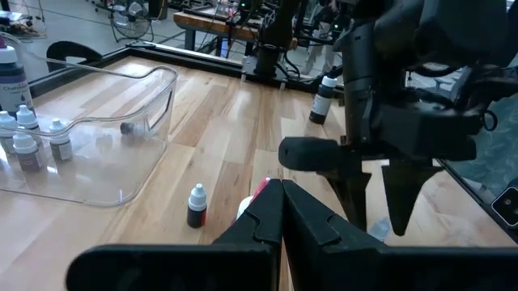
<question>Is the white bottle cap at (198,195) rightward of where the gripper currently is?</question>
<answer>No.</answer>
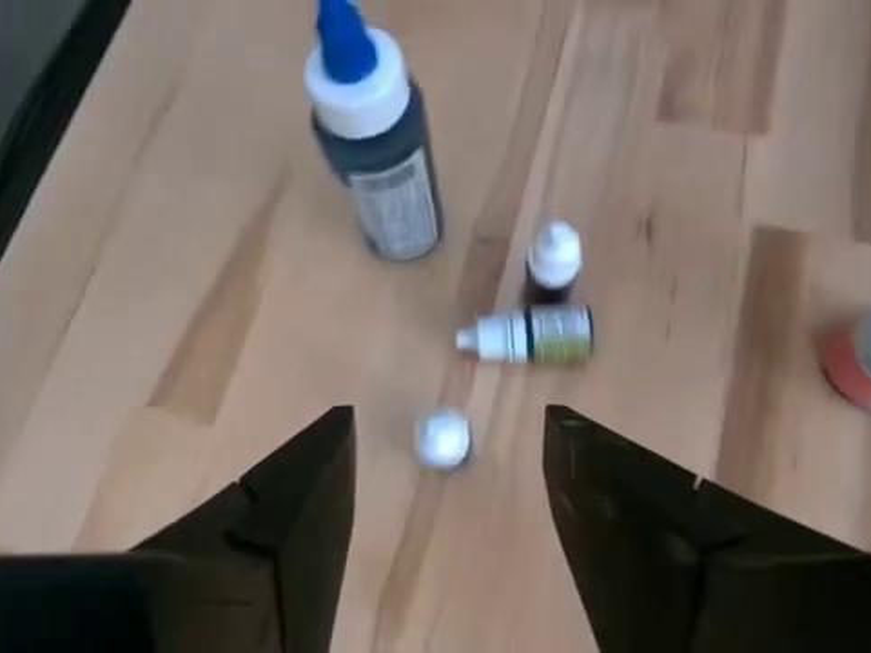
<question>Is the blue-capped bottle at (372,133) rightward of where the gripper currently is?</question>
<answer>No.</answer>
